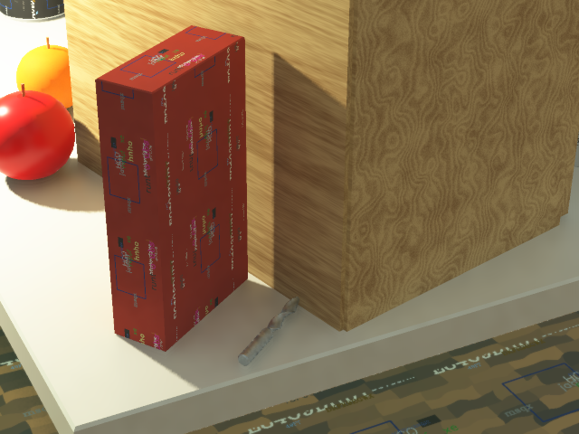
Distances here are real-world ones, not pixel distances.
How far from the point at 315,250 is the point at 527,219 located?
18.3 cm

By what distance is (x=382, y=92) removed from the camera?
73.7cm

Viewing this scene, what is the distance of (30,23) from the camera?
1.27 metres

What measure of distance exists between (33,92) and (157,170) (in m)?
0.28

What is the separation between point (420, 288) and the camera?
83.9 cm

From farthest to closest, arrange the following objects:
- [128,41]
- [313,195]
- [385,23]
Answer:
[128,41] → [313,195] → [385,23]

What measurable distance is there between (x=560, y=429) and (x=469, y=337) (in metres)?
1.40

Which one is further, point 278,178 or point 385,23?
point 278,178

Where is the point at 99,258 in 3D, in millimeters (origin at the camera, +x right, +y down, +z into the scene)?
(-133, 29, 881)

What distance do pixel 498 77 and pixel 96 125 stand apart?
32.5 centimetres

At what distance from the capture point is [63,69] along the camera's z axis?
106.0cm

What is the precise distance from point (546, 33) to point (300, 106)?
18.1 centimetres

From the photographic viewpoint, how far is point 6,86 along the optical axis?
3.732ft

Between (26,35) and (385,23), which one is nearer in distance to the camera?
(385,23)

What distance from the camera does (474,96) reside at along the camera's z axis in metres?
0.80

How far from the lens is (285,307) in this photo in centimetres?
81.8

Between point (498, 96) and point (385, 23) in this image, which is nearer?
point (385, 23)

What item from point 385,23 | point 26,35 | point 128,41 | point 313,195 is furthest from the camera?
point 26,35

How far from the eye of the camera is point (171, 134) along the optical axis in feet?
2.38

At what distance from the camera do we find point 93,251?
34.97 inches

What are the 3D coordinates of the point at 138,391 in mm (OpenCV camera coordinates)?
(-90, 104, 749)

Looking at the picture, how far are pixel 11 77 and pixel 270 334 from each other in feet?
1.59

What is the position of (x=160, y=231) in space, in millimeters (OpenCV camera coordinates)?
(-76, 9, 741)
